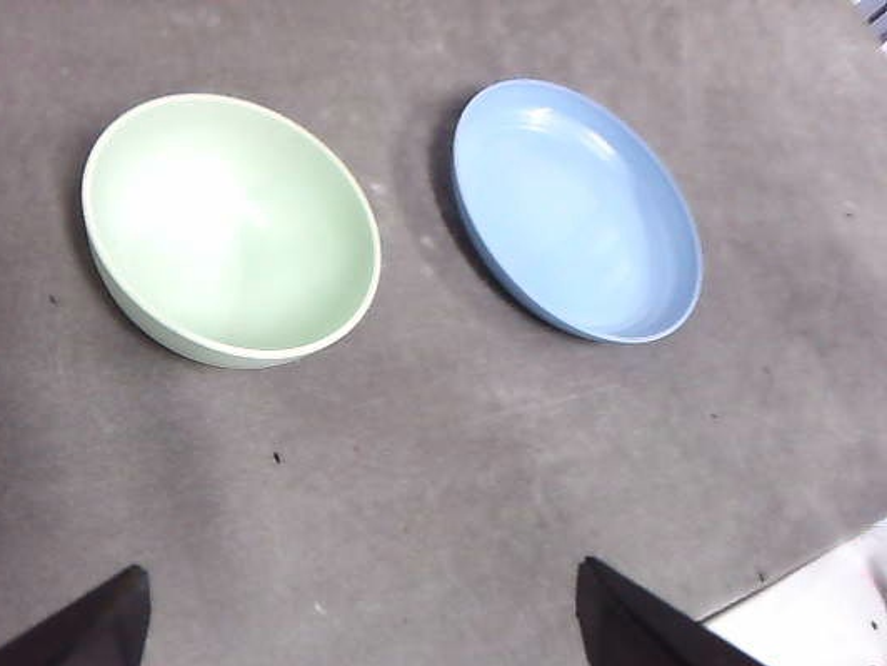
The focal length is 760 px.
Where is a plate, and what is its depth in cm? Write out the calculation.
Pixel: (572, 207)
Opposite edges: (465, 107), (682, 324)
Span in the image = sqrt((682 - 465)^2 + (324 - 107)^2) = 307 px
Actual span ≈ 20.0 cm
Depth = focal length * actual span / span in the image = 760 * 20.0 / 307 = 49.5 cm
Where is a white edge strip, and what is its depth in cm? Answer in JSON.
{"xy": [804, 636], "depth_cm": 47.7}
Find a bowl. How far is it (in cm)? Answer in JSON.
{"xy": [229, 227], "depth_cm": 39.0}
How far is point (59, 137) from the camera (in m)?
0.378
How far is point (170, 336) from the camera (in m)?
0.314
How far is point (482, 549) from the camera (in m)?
0.397
